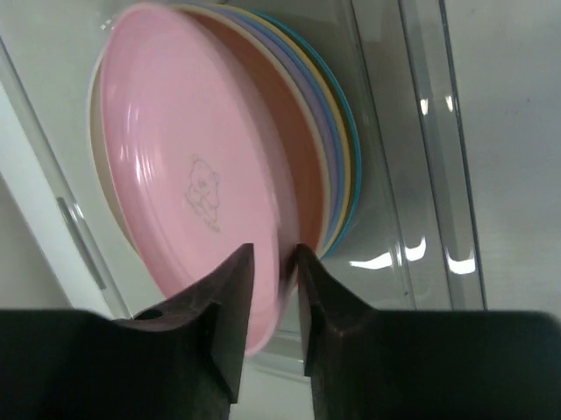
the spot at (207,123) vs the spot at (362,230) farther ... The spot at (362,230)
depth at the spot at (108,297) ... 52.1 cm
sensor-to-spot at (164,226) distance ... 26.1 cm
